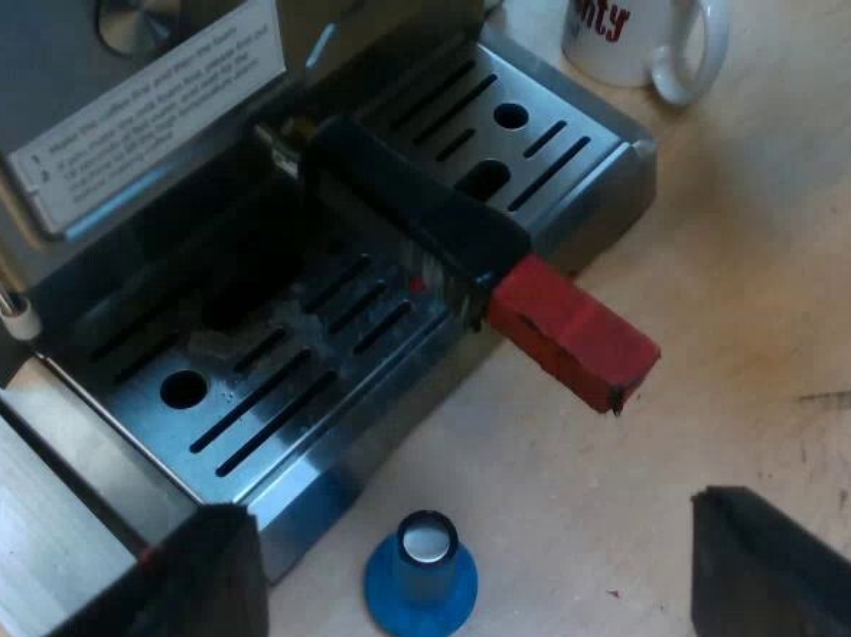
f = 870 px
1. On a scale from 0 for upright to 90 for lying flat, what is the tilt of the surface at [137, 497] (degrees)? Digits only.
79
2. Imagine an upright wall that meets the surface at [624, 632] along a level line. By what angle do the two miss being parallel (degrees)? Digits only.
90
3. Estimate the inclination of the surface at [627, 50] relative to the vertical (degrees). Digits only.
2
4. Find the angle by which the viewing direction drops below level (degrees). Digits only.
58
